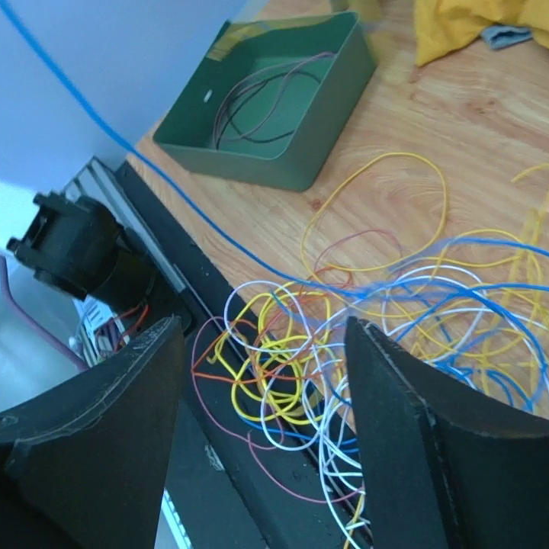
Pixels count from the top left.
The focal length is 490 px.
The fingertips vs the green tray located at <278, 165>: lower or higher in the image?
lower

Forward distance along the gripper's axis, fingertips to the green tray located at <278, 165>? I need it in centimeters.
28.8 cm

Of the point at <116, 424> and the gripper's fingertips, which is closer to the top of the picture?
the gripper's fingertips

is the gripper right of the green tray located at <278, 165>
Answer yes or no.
no

